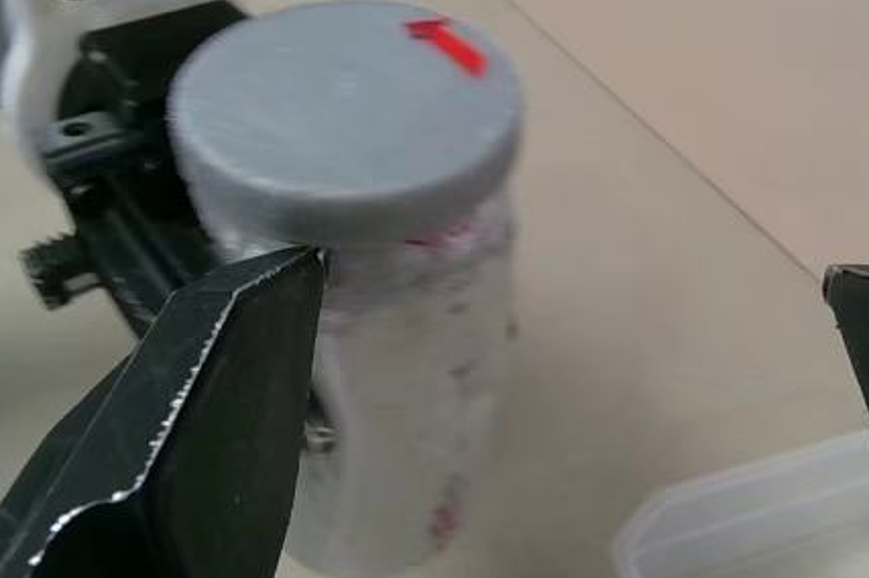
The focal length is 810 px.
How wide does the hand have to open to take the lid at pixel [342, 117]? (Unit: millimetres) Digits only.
48
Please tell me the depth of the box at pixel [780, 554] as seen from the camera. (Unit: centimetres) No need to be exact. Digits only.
26
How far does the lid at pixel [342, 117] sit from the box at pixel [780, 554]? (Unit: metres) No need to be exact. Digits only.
0.22
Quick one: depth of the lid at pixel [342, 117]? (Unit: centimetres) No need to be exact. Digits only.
11
